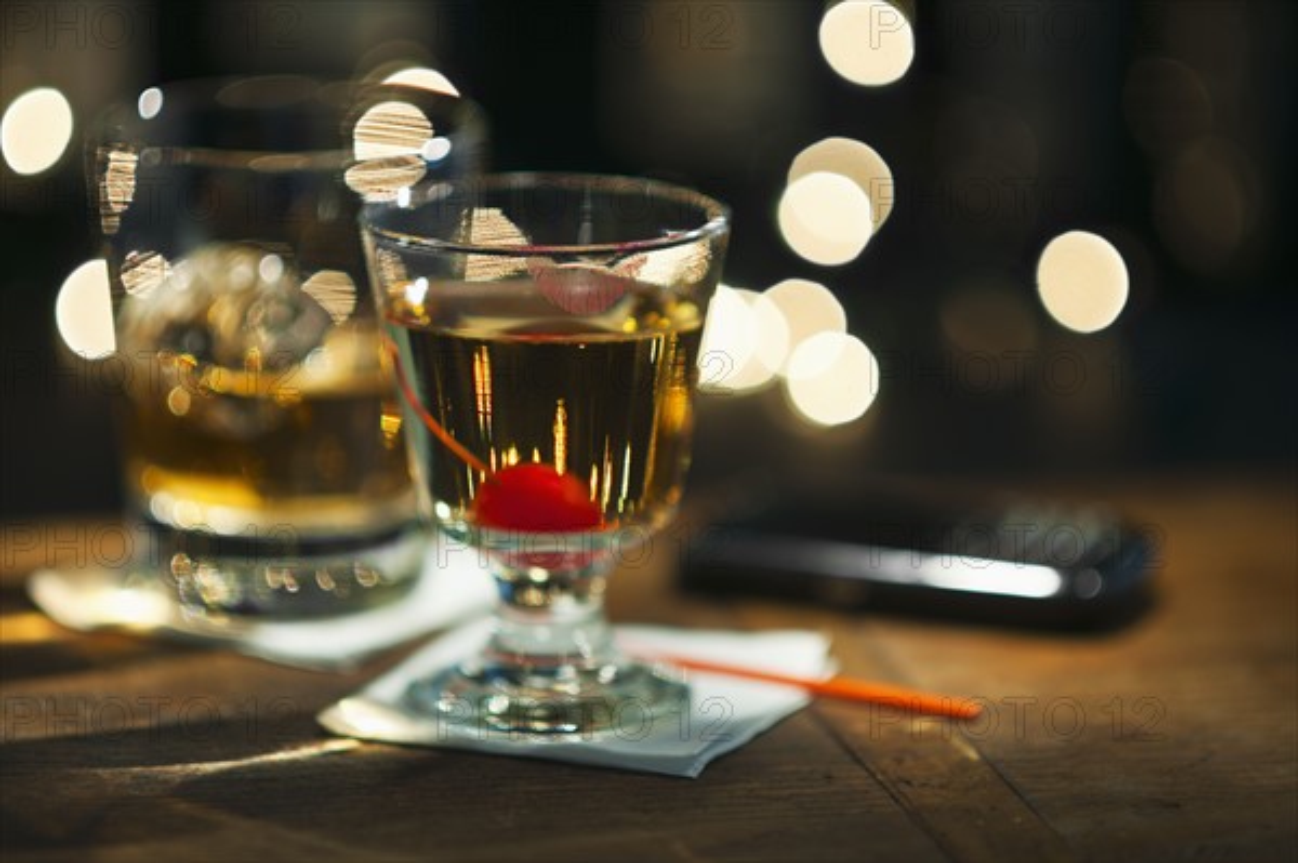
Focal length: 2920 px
Q1. Checking: how far is the folded napkin at (626, 742) from my camera right now in cm? Return JSON.
A1. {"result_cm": 59.8}

Q2. For real, which is bigger: the glass rim at (554, 180) or the stemmed glass at (548, 412)? Return JSON.
A2. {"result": "stemmed glass"}

Q3. camera to the red maraschino cherry at (515, 485) distance pls
In cm, please. Return JSON.
A3. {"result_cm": 59.9}

